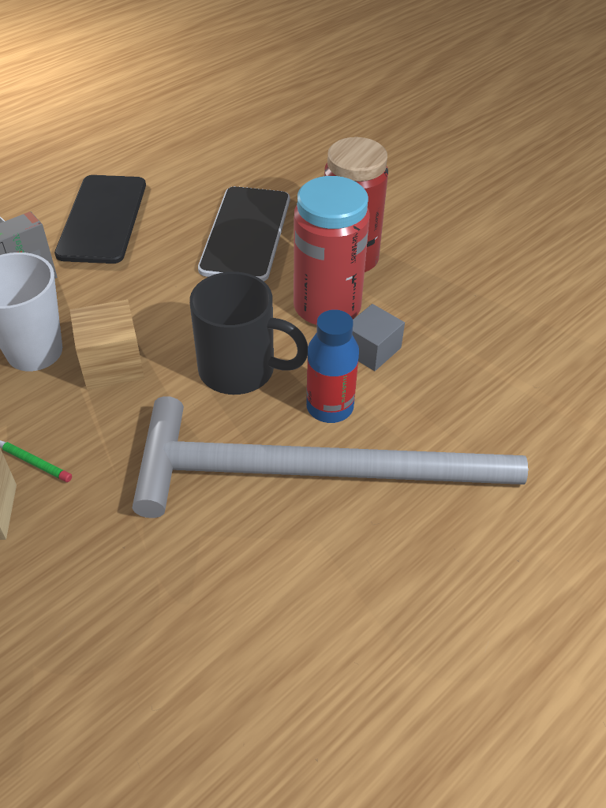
- depth from camera for the pen @ (35, 461)
No need to be exact.
- 0.69 metres
- Calculate the distance from the bottle @ (332, 368) to the block @ (377, 336). No need to be exact.
- 0.10 metres
- Find the real distance, not the image one, between the phone @ (245, 232) and the pen @ (35, 461). No need to be exact.
- 0.36 metres
- Quick one: depth of the block @ (377, 336)? No need to be exact.
- 0.76 metres
